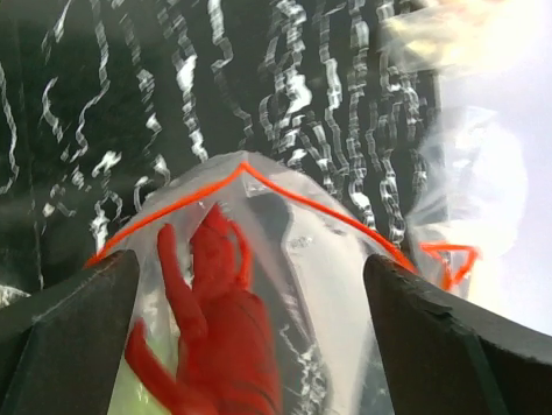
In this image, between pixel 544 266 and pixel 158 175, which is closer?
pixel 158 175

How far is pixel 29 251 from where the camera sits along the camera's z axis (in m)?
0.291

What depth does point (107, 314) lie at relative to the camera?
11.7 cm

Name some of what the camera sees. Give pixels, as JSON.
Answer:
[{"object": "zip-top bag", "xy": [335, 299]}]

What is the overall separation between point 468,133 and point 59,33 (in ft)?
1.318

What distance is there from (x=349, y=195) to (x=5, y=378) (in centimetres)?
44.8

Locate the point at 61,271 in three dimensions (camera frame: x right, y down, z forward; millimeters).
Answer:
(-147, 44, 304)

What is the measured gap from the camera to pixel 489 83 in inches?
24.59

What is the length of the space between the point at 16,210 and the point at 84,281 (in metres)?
0.215

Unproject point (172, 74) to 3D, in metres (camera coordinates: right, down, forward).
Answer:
(-0.083, -0.107, 0.362)

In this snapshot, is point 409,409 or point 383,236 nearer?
point 409,409

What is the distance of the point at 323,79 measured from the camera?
474mm

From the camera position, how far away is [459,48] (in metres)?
0.535

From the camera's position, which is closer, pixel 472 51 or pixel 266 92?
pixel 266 92

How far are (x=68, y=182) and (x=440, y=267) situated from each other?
42.3cm

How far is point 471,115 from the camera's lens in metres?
0.482

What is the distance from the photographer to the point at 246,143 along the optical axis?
40.9 centimetres

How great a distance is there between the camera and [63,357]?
0.090 meters
